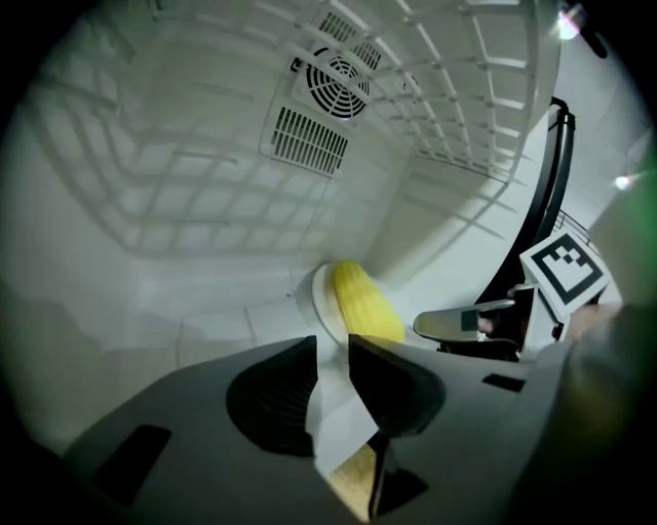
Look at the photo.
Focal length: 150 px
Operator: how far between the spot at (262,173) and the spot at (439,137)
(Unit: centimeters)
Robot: ~20.5 centimeters
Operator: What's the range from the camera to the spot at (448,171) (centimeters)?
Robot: ~18.1 centimeters
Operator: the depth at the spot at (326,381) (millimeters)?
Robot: ~116 millimeters
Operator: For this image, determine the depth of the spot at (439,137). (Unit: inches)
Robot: ~5.2 inches
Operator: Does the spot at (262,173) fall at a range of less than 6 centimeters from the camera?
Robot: No
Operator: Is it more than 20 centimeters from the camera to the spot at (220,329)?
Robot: No
